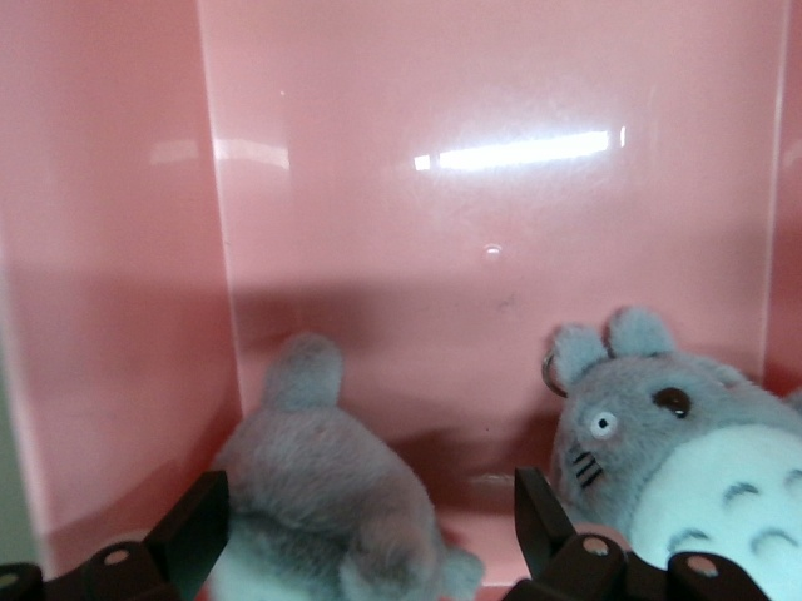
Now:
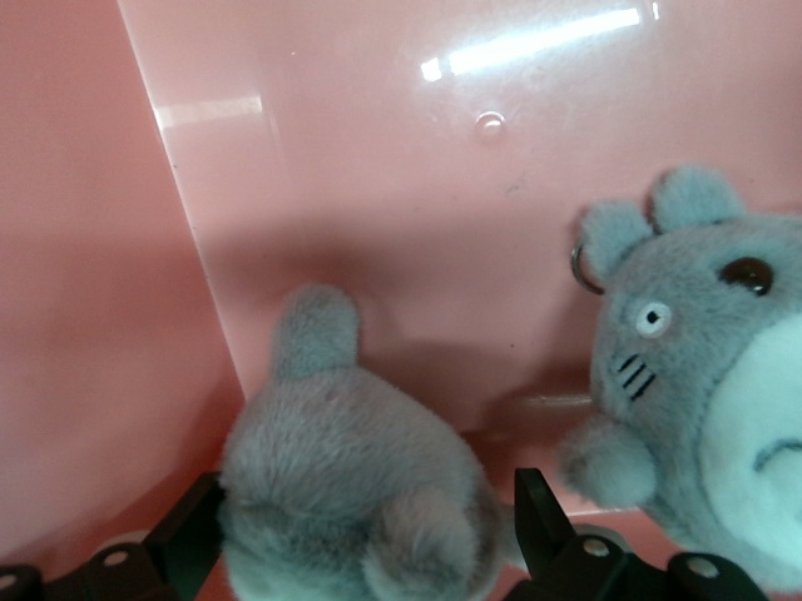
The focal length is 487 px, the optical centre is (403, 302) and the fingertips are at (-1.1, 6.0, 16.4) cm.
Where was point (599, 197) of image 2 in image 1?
[570, 320]
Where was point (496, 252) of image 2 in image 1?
[484, 352]
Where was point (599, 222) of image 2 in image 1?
[568, 341]
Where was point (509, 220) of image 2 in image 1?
[497, 328]
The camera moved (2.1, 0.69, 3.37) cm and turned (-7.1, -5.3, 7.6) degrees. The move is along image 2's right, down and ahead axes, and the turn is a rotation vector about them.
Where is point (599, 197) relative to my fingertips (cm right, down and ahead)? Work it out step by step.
Same point in image 1: (570, 320)
Lens distortion: small
With the camera's turn undone = (570, 320) rotated by (7.1, 5.3, -7.6) degrees = (620, 233)
Parallax in y = 233 − 197 = 36 px
Pixels from centre = 233 − 302 = -69 px
Depth = (focal length × move down − pixels from centre × move ahead) ÷ parallax = (487 × 0.69 − (-69) × 3.37) ÷ 36 = (336.03 − (-232.53)) ÷ 36 = 568.56 ÷ 36 = 15.8 cm
Right of the camera = (x − centre x) × depth ÷ focal length = (599 − 403) × 15.8 ÷ 487 = 6.4 cm
Down from the camera = (y − centre y) × depth ÷ focal length = (197 − 302) × 15.8 ÷ 487 = -3.4 cm
From the fingertips = (right, down, depth) − fingertips = (6.4, -3.4, 15.8) − (-1.1, 6.0, 16.4) = (7.5, -9.4, -0.6) cm
If I closed now, would that point be between the fingertips? no
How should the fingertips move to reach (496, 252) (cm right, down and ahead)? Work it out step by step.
Same point in image 1: (484, 352)
Lens distortion: small
With the camera's turn undone = (484, 352) rotated by (7.1, 5.3, -7.6) degrees = (533, 278)
Parallax in x = 533 − 496 = 37 px
Pixels from centre = 533 − 403 = 130 px
Depth = (focal length × move right − pixels from centre × move ahead) ÷ parallax = (487 × 2.1 − 130 × 3.37) ÷ 37 = (1022.7 − 438.1) ÷ 37 = 584.6 ÷ 37 = 15.8 cm
Right of the camera = (x − centre x) × depth ÷ focal length = (496 − 403) × 15.8 ÷ 487 = 3.0 cm
Down from the camera = (y − centre y) × depth ÷ focal length = (252 − 302) × 15.8 ÷ 487 = -1.6 cm
From the fingertips = (right, down, depth) − fingertips = (3.0, -1.6, 15.8) − (-1.1, 6.0, 16.4) = (4.1, -7.6, -0.6) cm
If I closed now, would that point be between the fingertips? no
